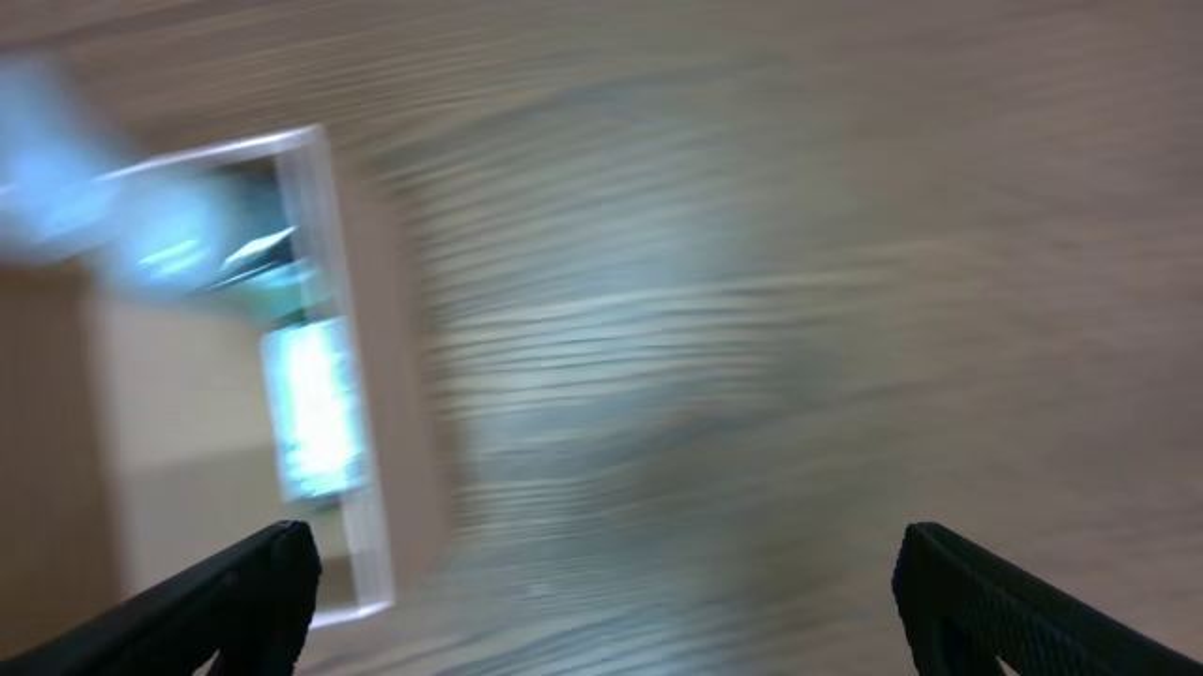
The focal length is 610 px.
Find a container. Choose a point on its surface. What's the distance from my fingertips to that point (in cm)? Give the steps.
Where the fingertips would meet: at (594, 559), depth ≈ 9.5 cm
Container: at (358, 451), depth ≈ 23.1 cm
Forward = object depth − fingertip depth = 23.1 − 9.5 = 13.6 cm
Right of the fingertips ≈ -9.0 cm
Down from the fingertips ≈ 0.9 cm
Straight-line distance = √(forward² + right² + down²) = √(13.6² + (-9.0)² + 0.9²) = 16.3 cm
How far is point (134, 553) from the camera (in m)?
0.33
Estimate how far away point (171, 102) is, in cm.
34.9
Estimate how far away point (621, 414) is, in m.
0.32
